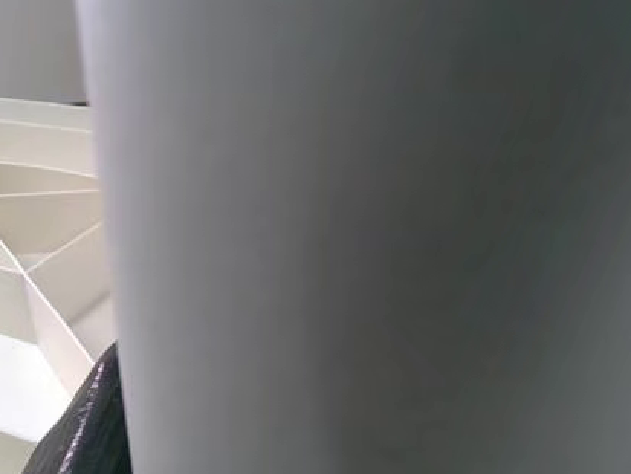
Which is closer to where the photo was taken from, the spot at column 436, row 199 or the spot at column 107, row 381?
The spot at column 436, row 199
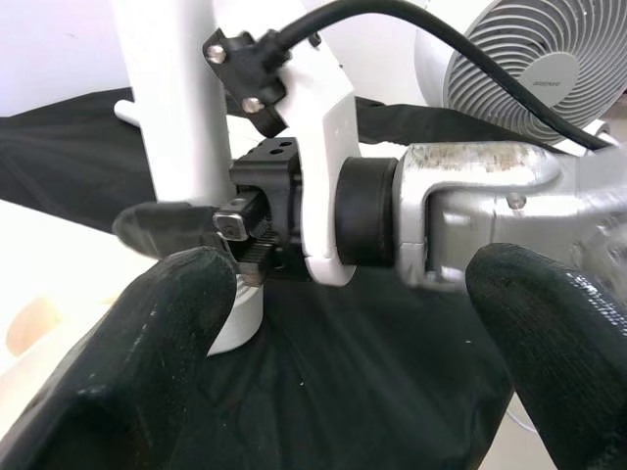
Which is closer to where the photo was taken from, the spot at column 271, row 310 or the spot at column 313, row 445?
The spot at column 313, row 445
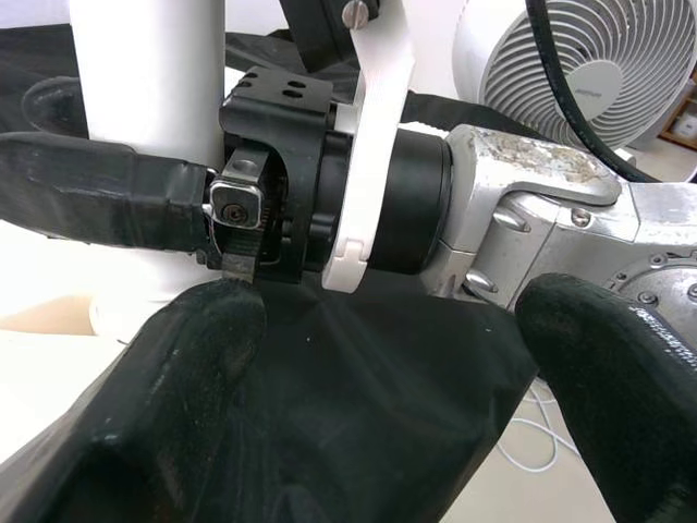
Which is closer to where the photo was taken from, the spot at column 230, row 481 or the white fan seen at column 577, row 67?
The spot at column 230, row 481
